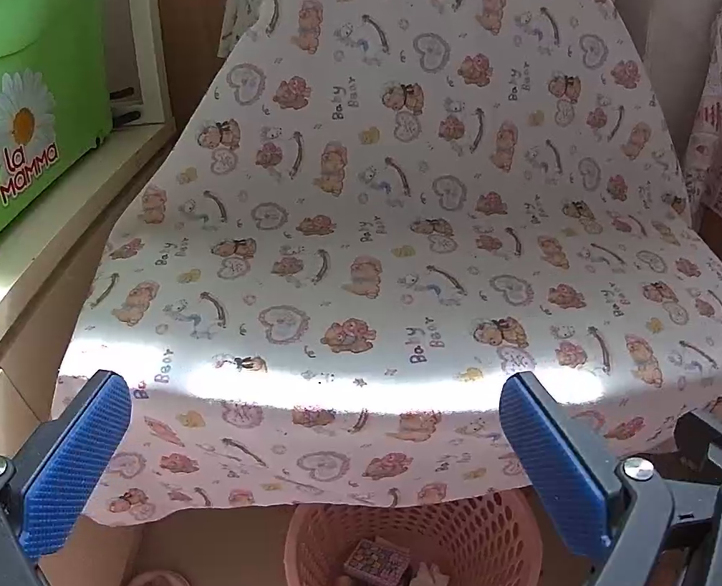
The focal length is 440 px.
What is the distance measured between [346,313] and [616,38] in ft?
1.193

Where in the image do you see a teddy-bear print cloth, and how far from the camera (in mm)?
(410, 198), 397 mm

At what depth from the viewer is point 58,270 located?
33.0 cm

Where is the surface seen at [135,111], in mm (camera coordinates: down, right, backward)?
(-243, -305, -503)

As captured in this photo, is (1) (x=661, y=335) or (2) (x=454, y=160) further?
(2) (x=454, y=160)

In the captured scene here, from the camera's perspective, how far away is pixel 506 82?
1.172ft

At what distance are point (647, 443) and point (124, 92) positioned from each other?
0.692 meters

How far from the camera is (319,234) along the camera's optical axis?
36.4 centimetres

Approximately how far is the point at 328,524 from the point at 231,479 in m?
0.177

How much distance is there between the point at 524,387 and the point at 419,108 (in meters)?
0.324

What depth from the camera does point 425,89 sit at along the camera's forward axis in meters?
0.357

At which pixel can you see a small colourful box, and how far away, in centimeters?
(377,559), 50.3 centimeters

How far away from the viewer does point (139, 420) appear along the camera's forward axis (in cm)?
25.6

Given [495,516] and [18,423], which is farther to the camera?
[495,516]

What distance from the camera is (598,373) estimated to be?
0.253 meters

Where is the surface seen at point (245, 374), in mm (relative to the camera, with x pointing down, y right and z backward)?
(48, -66, -248)

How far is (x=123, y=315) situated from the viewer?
0.276 metres

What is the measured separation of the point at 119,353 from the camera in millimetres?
250

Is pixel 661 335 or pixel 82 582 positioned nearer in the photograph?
pixel 661 335
